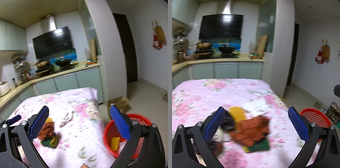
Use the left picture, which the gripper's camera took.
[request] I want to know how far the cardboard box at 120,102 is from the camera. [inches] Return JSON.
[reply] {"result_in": 40.8}
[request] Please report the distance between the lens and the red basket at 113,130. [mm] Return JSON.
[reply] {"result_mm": 290}
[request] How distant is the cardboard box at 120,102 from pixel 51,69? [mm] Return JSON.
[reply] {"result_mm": 1409}
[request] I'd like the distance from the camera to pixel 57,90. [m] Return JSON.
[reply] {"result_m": 1.265}
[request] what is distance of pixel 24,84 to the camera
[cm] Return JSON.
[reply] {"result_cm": 104.7}
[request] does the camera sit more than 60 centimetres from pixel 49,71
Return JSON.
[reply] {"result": true}
